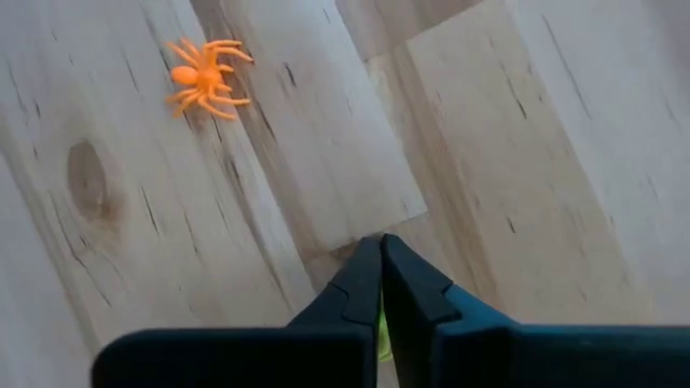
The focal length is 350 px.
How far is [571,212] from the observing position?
82mm

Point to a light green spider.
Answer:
(384, 336)

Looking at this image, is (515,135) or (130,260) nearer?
(515,135)

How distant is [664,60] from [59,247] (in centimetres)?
16.9

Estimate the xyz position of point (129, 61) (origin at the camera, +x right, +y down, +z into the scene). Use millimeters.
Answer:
(-62, -37, 96)

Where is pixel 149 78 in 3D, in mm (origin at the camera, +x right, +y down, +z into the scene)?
(-56, -32, 96)

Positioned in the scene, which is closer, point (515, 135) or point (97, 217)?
point (515, 135)

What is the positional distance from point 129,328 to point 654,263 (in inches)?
5.67

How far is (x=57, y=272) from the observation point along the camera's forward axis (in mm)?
108

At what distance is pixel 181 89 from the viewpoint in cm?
9.5

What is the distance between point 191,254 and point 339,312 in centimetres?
5.8

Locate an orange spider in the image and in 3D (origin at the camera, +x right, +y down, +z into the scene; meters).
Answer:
(205, 77), at (-0.039, -0.031, 0.092)

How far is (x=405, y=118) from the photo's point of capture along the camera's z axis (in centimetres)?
8.6

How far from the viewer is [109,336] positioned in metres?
0.108

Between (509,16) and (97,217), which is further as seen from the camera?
(97,217)

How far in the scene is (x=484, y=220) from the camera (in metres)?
0.086

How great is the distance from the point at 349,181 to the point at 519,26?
0.176ft

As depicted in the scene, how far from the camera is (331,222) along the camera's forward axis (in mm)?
92

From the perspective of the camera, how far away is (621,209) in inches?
3.17
